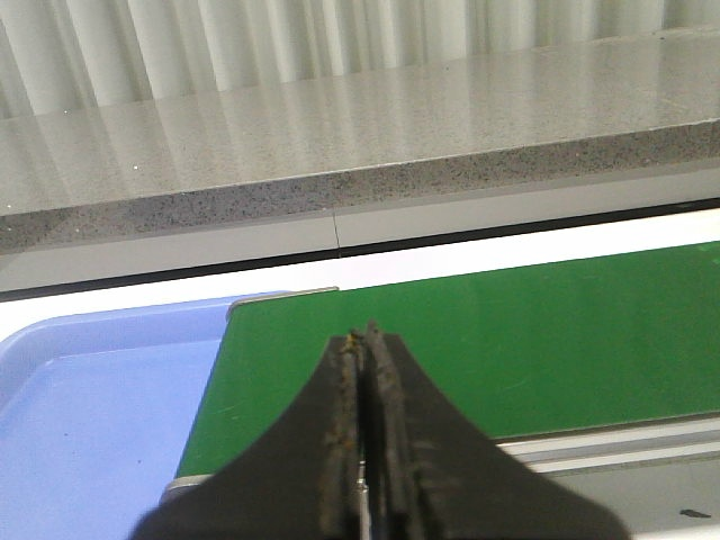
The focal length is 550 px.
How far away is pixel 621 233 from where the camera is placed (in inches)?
21.14

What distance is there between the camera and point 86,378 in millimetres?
440

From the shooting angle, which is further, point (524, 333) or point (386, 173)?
point (386, 173)

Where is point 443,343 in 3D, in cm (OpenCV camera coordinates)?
(4.7, 5.6, 31.4)

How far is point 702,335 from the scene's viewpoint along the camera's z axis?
29.1 cm

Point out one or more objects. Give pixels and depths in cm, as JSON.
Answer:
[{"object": "green belt", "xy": [484, 338], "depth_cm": 31.4}, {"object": "blue tray", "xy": [90, 395], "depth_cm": 42.0}]

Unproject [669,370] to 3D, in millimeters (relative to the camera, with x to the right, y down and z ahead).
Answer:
(151, 61, 271)

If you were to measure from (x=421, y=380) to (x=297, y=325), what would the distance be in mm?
262

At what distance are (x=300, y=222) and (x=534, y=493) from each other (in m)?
0.52

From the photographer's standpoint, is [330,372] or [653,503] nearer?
[330,372]

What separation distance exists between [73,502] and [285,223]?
311 millimetres

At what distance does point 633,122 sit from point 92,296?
22.57 inches

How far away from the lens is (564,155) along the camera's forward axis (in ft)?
1.79

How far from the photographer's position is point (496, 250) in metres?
0.54

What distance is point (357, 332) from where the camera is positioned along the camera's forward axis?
1.089 feet

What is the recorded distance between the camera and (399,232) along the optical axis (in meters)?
0.58

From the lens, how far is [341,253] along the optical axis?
1.947ft

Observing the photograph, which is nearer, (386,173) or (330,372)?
(330,372)
